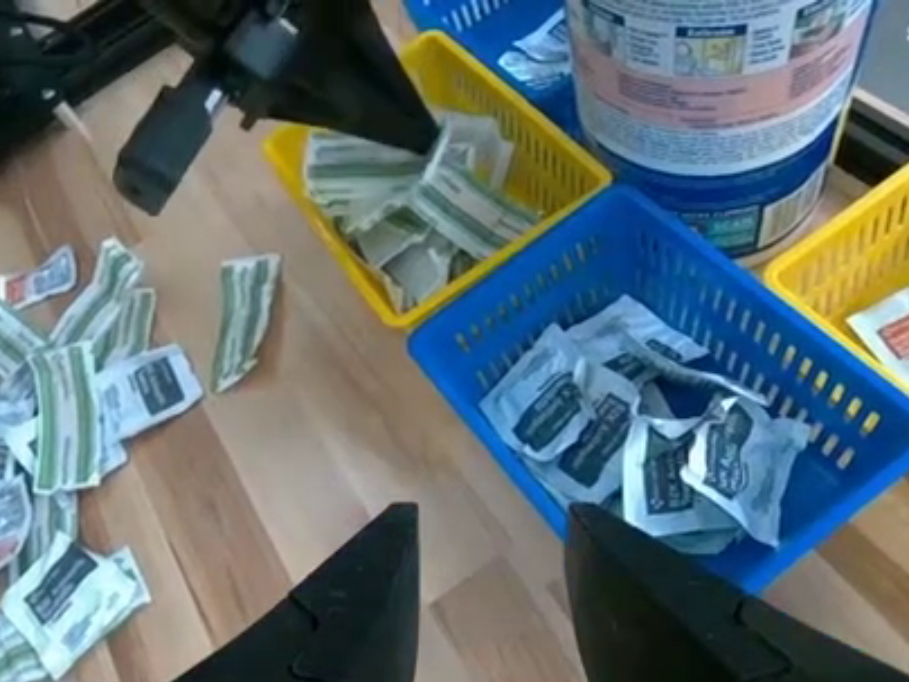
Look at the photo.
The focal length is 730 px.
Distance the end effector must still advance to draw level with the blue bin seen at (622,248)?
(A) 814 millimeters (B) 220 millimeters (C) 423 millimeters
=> B
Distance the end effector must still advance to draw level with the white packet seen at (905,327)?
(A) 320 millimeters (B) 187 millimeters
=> B
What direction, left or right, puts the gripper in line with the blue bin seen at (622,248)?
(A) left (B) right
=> B
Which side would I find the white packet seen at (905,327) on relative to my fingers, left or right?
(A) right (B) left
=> A
